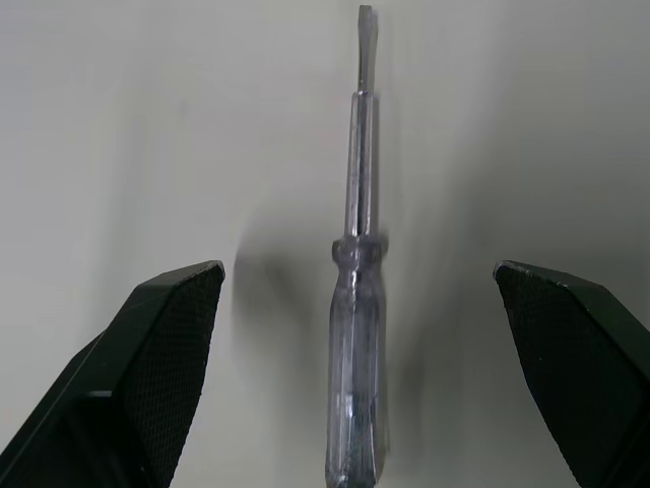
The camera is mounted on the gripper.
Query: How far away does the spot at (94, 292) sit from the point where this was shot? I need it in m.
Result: 0.112 metres
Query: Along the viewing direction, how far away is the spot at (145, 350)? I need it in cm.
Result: 6.1 centimetres
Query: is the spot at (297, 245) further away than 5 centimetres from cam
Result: yes
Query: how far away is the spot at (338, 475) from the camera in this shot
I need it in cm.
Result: 9.5 centimetres
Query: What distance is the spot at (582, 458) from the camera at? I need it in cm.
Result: 6.7 centimetres
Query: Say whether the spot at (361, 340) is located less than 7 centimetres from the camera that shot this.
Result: no
